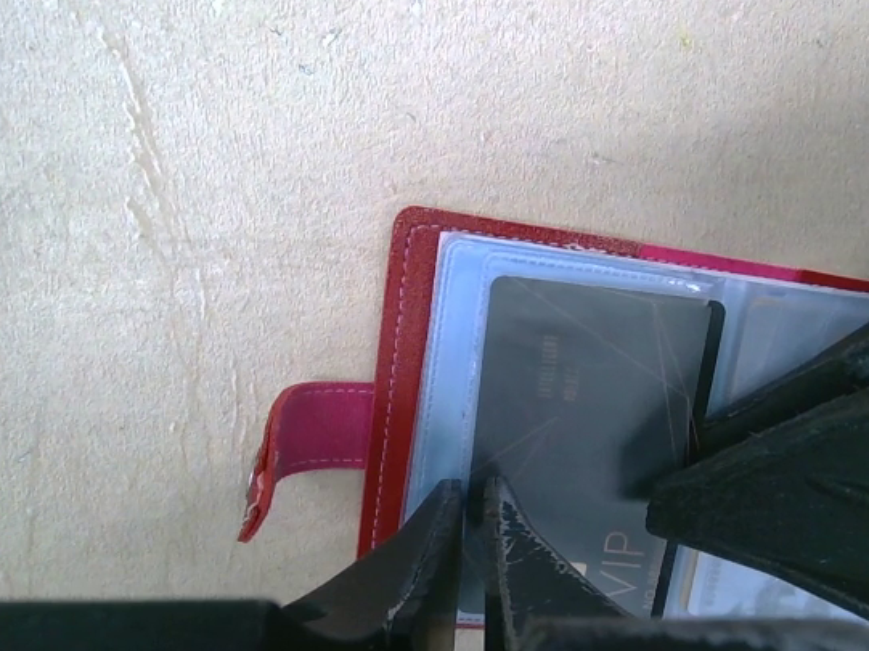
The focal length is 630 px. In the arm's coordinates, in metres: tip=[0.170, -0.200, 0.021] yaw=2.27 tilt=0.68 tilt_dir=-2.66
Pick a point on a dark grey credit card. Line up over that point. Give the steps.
Dark grey credit card: pixel (598, 373)
Going straight down, the gripper lands at: (467, 478)
Error right in the image ~ 0.030 m
Error up in the image ~ 0.027 m
Image right, in the arm's axes = (cos(yaw), sin(yaw)) = (cos(2.27), sin(2.27)) = (-0.644, 0.765)
Image up, in the arm's axes = (-sin(yaw), cos(yaw)) = (-0.765, -0.644)
Move = error right * image right + error up * image up = 0.030 * (-0.644, 0.765) + 0.027 * (-0.765, -0.644) = (-0.040, 0.006) m
Target = tip + move = (0.170, -0.200) + (-0.040, 0.006) = (0.130, -0.194) m
Distance to move = sqrt((-0.040)**2 + 0.006**2) = 0.040 m
Lined up already (within 0.02 m)? 0.040 >= 0.02, so no
